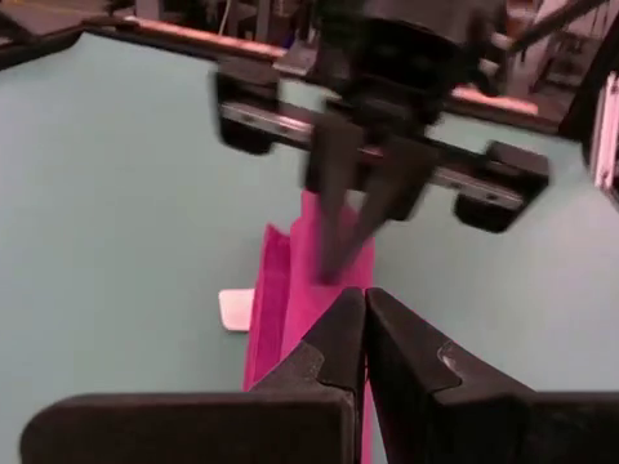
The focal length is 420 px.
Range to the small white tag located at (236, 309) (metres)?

Approximately 0.280 m.

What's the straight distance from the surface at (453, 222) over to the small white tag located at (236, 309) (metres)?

Close to 0.240 m.

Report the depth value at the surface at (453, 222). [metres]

Looks like 0.411 m.

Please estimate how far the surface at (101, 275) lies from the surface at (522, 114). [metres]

0.621 m

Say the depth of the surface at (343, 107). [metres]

Its depth is about 0.232 m.

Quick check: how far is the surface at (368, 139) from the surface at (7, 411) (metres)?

It's about 0.222 m.

